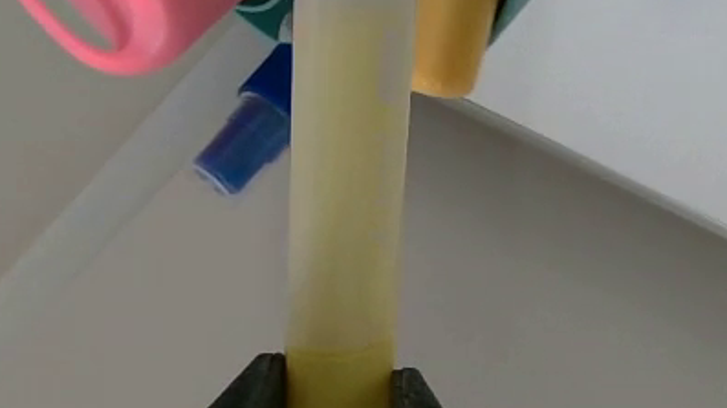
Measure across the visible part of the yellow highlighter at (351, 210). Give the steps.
Actual span ≈ 2.0 cm
Endpoints: (291, 208), (400, 212)
Span in the image = √((400 - 291)² + (212 - 208)²) = 109 px
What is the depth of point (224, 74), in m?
0.444
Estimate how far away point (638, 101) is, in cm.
28.4
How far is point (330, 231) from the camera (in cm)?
12.6
